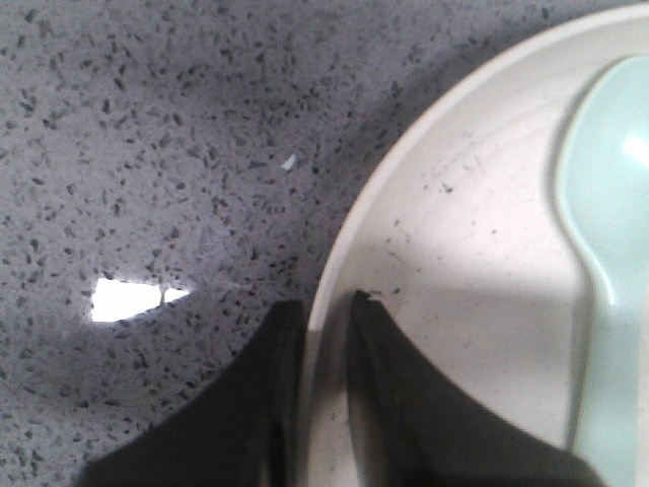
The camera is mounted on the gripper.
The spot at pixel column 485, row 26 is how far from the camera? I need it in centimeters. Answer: 13.2 centimeters
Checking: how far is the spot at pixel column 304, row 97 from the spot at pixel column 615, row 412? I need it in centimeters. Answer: 12.1 centimeters
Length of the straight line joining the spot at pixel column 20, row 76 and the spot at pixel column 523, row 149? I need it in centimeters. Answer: 12.7 centimeters
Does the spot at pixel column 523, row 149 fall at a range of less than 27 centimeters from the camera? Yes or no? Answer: yes
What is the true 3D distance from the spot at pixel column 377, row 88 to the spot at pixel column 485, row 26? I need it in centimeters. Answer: 3.3 centimeters
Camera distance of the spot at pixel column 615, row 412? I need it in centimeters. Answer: 13.9 centimeters
